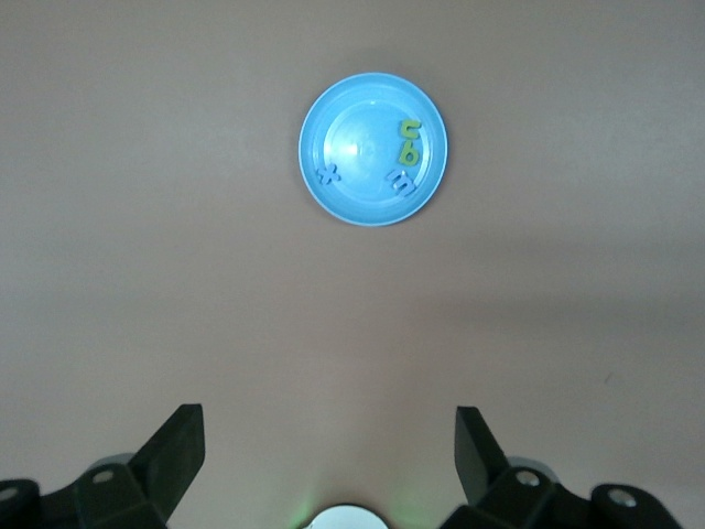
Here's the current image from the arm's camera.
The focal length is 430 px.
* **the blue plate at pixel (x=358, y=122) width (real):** 20.0 centimeters
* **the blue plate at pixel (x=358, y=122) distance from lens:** 58.3 centimeters
